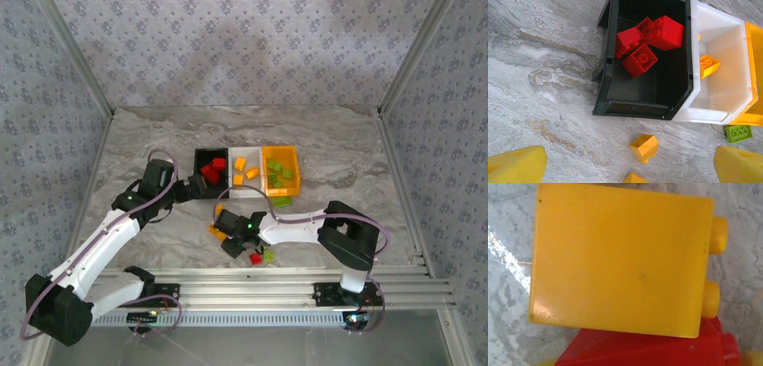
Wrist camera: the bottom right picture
Q1. Guess how far the orange-yellow lego at x=619, y=261 is from the lens. Tell me briefly.
A1. Along the camera's viewing axis, the orange-yellow lego at x=619, y=261 is 61 millimetres out.

Q2. would the orange-yellow lego at x=619, y=261 be more than 22 millimetres across
Return a boolean.
A2. True

